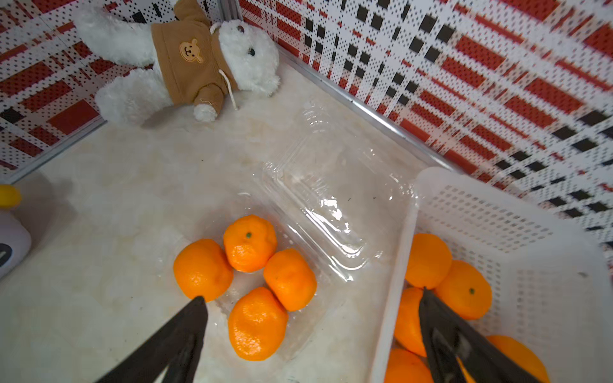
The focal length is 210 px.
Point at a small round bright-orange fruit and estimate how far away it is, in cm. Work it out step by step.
Pixel: (203, 270)
Edge pixels: (189, 244), (215, 298)
Span in the image = √((215 − 189)² + (298 − 244)²) = 60 px
True span ≈ 7.4 cm
Distance = focal length × true span / span in the image = 210 × 7.4 / 60 = 25.9 cm
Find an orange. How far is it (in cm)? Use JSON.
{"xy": [258, 315], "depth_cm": 26.6}
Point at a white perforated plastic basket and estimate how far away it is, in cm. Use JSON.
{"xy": [541, 266], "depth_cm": 32.4}
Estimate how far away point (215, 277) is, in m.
0.275
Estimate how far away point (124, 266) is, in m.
0.314
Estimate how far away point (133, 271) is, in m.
0.313
